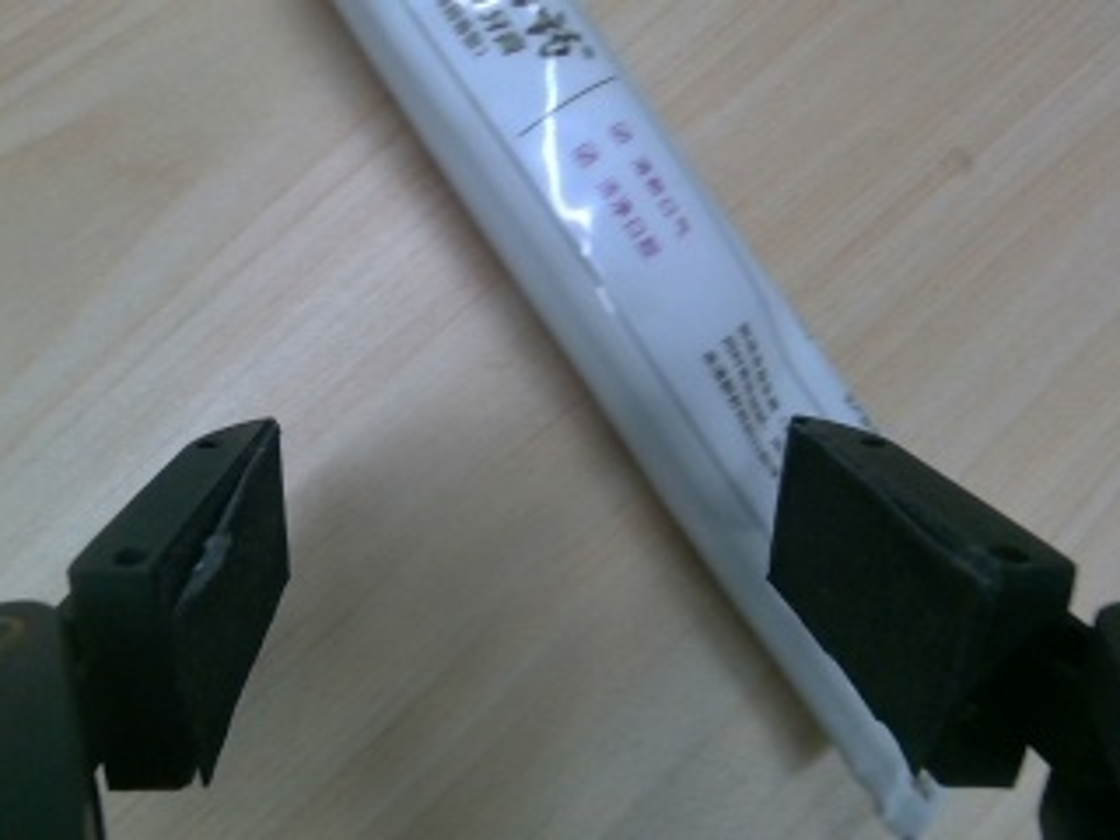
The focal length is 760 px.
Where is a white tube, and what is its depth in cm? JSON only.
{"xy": [652, 292], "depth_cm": 11.4}
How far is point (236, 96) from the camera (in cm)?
13.5
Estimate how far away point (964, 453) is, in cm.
14.3
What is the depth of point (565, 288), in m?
0.118
